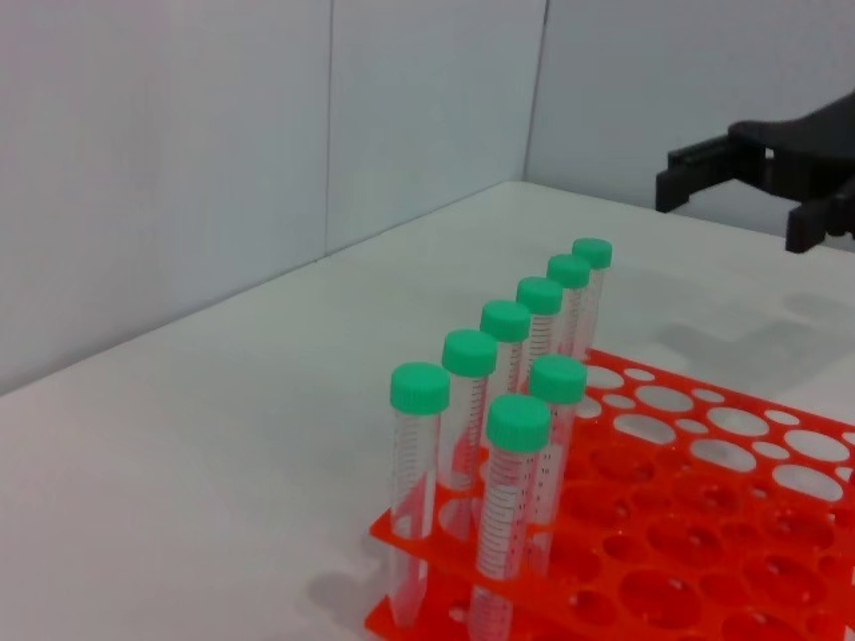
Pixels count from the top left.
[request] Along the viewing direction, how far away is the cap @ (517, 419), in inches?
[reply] around 10.5 in
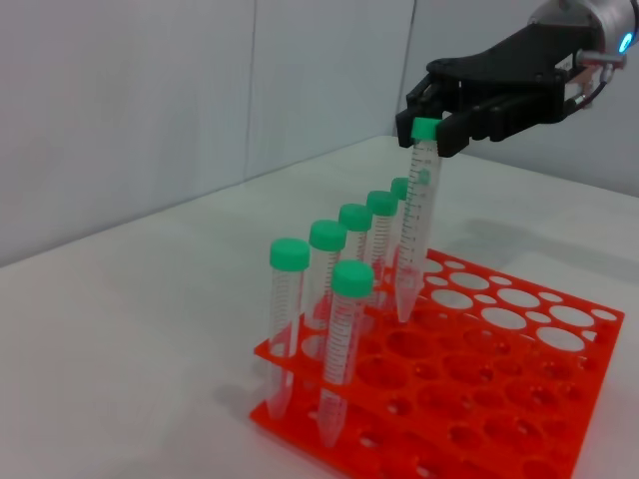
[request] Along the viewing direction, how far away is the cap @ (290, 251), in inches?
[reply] around 12.3 in
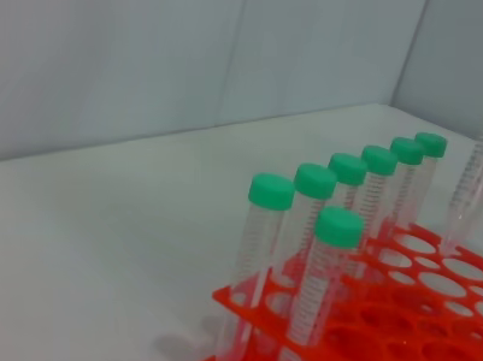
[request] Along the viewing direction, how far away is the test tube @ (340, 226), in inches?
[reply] around 12.5 in
